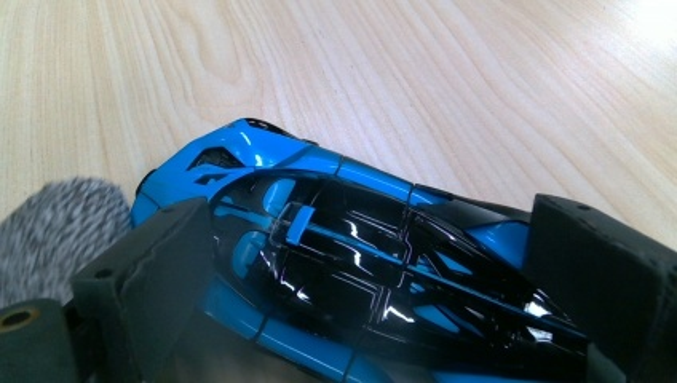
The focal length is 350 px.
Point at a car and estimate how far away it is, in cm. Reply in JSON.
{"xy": [368, 262], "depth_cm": 8.2}
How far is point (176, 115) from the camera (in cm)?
15.2
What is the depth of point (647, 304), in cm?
5.5
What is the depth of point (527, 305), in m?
0.07
